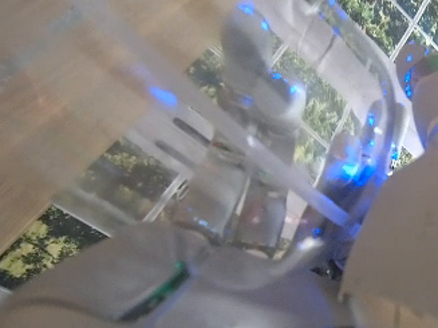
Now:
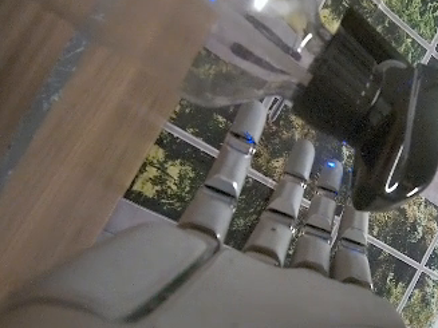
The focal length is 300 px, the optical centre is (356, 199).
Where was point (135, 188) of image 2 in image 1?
[1, 266]
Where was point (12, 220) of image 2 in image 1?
out of view
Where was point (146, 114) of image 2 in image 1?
[28, 187]
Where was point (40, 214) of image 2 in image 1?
out of view
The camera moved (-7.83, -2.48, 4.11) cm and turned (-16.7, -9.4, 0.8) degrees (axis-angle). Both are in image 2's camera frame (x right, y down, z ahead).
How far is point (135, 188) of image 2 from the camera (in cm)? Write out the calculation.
Same point in image 1: (1, 266)
Lens distortion: small, but non-square pixels can throw off triangulation
Depth by eye ≈ 43.1 cm
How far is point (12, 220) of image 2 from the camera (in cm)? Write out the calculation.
Same point in image 1: out of view, so can't triangulate
Depth by eye ≈ 21.9 cm
